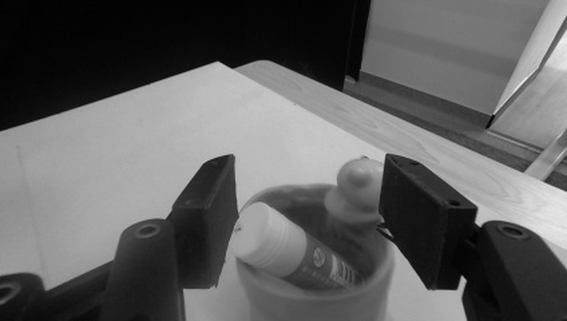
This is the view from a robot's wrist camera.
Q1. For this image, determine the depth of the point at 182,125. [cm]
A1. It's about 36.7 centimetres away.

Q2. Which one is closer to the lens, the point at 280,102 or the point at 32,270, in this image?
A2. It's the point at 32,270.

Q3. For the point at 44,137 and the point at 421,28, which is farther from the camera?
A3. The point at 421,28 is further away.

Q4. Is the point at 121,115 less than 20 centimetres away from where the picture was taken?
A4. No.

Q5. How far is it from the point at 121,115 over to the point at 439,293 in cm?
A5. About 40.0 centimetres, straight-line.

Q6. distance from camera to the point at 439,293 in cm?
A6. Its depth is about 19.8 centimetres.

